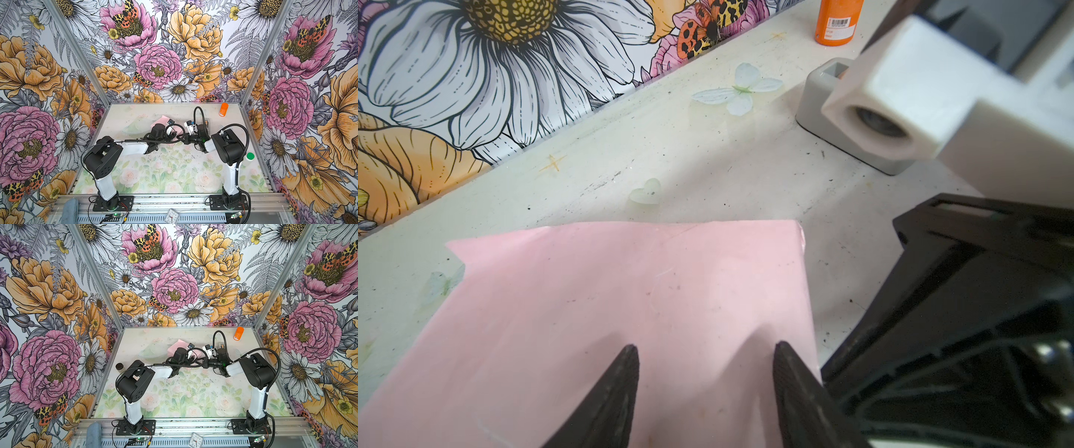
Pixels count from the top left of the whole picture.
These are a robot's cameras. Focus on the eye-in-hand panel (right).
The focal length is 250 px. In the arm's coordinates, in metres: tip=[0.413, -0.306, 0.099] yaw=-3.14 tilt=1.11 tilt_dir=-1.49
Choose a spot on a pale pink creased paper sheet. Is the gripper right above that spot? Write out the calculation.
Pale pink creased paper sheet: at (629, 290)
Going straight down, the gripper lands at: (706, 363)
Offset right in the picture ≈ -0.037 m
Offset up in the picture ≈ 0.029 m
Picture right, in the arm's axes = (cos(yaw), sin(yaw)) = (cos(-3.14), sin(-3.14)) = (-1.000, -0.002)
Picture up, in the arm's axes = (-sin(yaw), cos(yaw)) = (0.002, -1.000)
Move = offset right × picture right + offset up × picture up = -0.037 × (-1.000, -0.002) + 0.029 × (0.002, -1.000) = (0.037, -0.029) m
New position = tip + move = (0.413, -0.306) + (0.037, -0.029) = (0.450, -0.335) m
Length of the move = √(0.037² + (-0.029)²) = 0.047 m
Lined up (within 0.02 m)? 0.047 ≥ 0.02, so no
